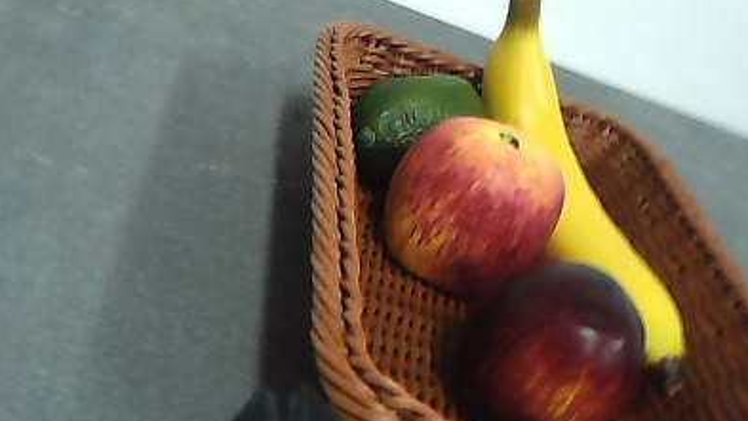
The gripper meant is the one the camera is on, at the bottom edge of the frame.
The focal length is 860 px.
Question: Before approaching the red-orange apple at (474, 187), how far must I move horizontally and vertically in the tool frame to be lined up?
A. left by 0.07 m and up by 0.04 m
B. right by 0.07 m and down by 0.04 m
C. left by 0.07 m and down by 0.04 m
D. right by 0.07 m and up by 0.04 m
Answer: B

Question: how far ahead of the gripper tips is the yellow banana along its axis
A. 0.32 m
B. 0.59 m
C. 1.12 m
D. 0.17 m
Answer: A

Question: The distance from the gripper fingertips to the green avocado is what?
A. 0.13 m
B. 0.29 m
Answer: B

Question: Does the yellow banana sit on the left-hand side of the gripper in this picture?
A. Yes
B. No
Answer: B

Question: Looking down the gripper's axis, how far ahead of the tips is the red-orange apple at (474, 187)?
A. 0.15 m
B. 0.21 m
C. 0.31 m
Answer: B

